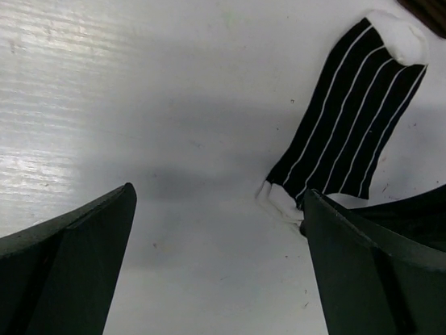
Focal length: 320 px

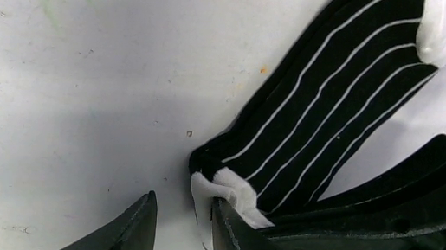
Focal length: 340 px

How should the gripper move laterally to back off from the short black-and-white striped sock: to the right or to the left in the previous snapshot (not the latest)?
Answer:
Left
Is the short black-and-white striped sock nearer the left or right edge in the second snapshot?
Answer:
Right
